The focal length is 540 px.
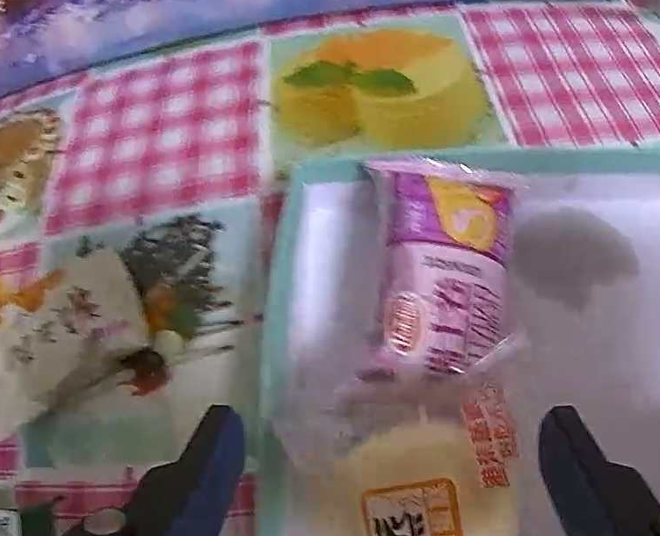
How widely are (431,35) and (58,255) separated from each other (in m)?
0.237

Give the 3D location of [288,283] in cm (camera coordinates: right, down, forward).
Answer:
(-1.5, 0.6, 19.3)

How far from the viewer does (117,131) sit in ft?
0.939

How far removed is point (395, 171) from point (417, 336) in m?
0.068

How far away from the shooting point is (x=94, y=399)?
20.9cm

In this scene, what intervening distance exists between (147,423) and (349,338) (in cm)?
8.8

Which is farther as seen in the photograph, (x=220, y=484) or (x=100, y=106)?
(x=100, y=106)

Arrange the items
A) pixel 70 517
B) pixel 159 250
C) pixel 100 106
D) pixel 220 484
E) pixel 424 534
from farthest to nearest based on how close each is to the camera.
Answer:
pixel 100 106 → pixel 159 250 → pixel 70 517 → pixel 424 534 → pixel 220 484

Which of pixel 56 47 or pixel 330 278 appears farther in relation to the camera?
pixel 56 47

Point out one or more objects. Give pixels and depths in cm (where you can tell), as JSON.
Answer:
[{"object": "clear-wrapped yellow steamed cake", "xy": [435, 508]}, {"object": "purple cake packet", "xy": [448, 270], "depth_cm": 16.9}, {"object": "white packet", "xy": [65, 340], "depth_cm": 20.3}]

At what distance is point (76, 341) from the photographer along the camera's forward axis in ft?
0.663

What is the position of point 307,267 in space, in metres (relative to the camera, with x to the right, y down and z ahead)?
(-0.009, 0.000, 0.212)

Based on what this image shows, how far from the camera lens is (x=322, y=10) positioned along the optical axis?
1.004ft

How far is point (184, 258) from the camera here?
236mm

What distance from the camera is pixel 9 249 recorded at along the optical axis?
25.8 centimetres

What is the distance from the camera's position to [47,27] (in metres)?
0.301

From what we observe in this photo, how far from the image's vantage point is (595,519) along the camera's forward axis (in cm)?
7.6

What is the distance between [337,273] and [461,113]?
0.353 ft
